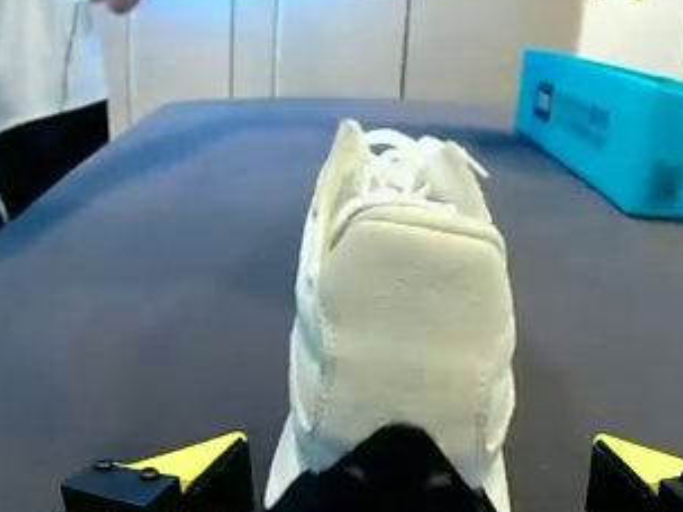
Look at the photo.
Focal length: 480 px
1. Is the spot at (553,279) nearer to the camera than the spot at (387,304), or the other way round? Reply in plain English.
Of the spot at (387,304) and the spot at (553,279), nearest the camera position is the spot at (387,304).
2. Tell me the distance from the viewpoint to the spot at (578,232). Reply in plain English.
From the viewpoint of this photo, the spot at (578,232) is 38.4 centimeters away.
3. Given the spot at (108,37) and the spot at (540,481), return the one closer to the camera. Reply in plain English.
Between the spot at (108,37) and the spot at (540,481), the one that comes first in depth is the spot at (540,481).
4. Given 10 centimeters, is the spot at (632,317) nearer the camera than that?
no
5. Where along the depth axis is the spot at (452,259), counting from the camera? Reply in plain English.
The camera depth at the spot at (452,259) is 10.0 centimeters.
